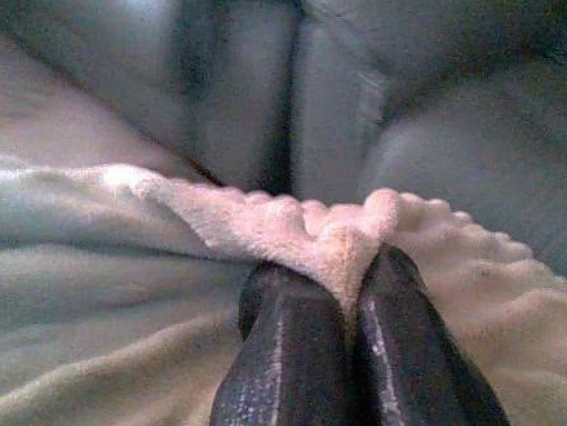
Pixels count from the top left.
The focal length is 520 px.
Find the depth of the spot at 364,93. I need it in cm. 73.1 centimetres.
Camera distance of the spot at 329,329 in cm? 6.8 centimetres.
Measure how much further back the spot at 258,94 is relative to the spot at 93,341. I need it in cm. 84.4 centimetres.
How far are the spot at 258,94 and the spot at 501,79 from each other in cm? 41.2 centimetres.
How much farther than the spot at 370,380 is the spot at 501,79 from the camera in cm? 80.2 centimetres.
